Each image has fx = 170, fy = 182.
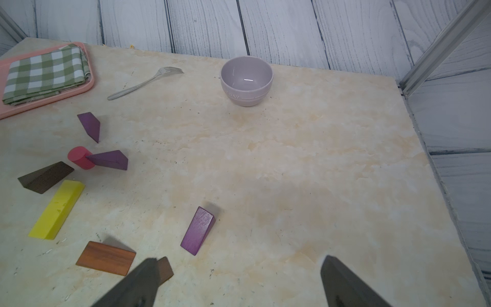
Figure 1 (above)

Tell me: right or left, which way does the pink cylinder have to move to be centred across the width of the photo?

right

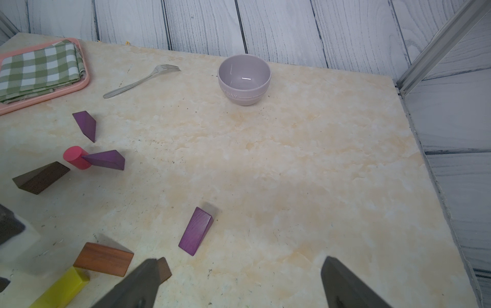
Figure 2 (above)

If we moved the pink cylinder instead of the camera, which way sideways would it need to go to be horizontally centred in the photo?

right

